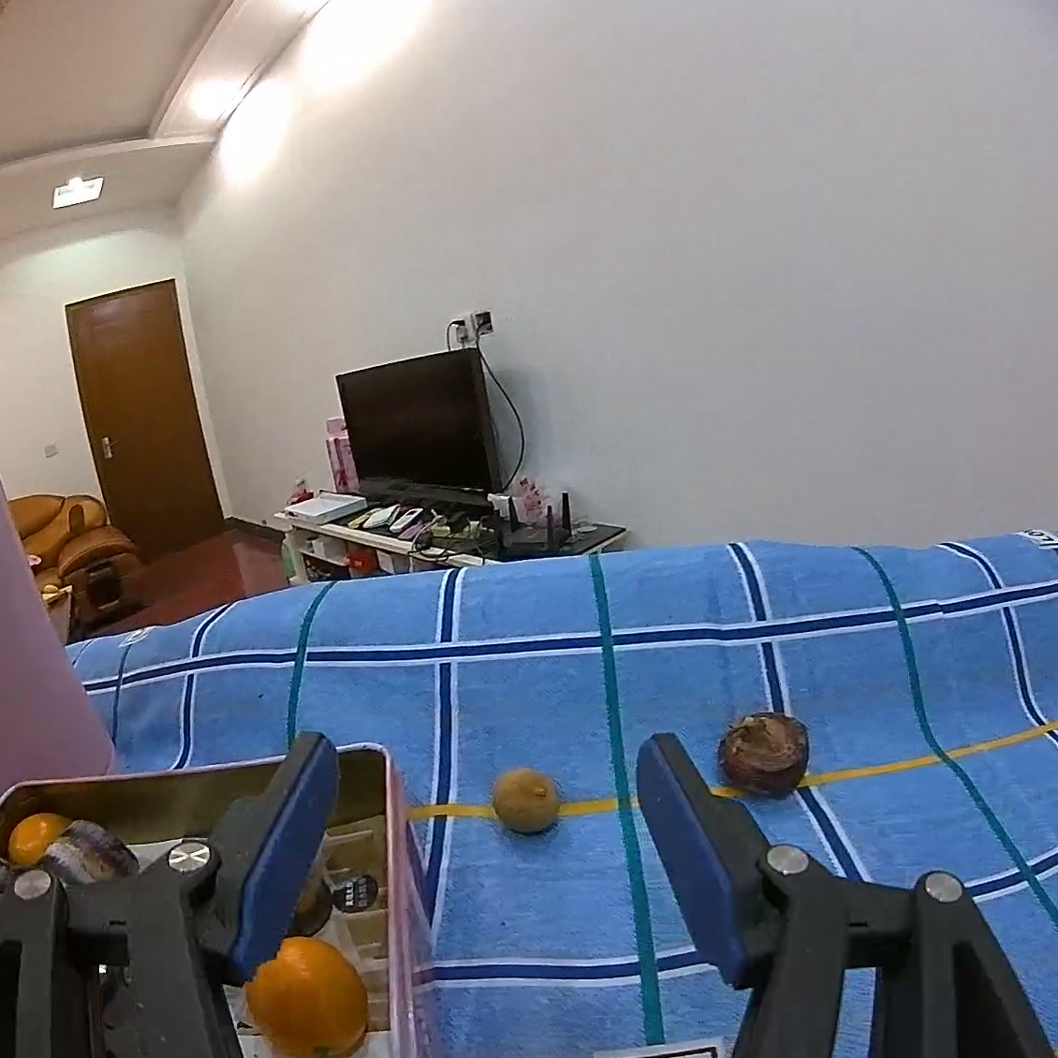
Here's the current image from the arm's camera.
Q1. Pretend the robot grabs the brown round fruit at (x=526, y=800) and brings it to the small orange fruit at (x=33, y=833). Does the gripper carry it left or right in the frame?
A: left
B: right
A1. A

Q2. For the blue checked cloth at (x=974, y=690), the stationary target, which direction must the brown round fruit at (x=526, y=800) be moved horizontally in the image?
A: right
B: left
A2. A

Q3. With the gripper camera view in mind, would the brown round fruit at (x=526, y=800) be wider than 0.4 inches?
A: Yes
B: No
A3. A

